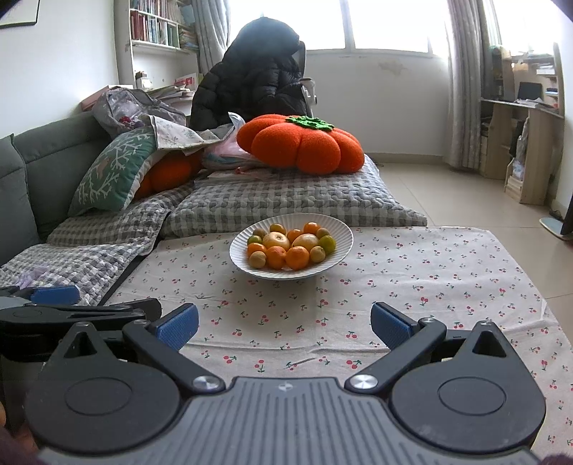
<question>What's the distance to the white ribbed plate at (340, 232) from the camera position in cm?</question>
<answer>Around 47.6 cm</answer>
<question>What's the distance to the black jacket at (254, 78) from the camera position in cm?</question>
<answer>Around 122.6 cm</answer>
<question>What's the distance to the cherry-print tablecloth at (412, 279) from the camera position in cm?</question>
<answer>Around 40.0 cm</answer>
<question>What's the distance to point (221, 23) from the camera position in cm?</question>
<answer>Around 177.5 cm</answer>
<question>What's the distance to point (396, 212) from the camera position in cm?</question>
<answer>Around 54.1 cm</answer>
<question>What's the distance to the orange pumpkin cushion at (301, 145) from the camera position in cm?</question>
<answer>Around 63.3 cm</answer>
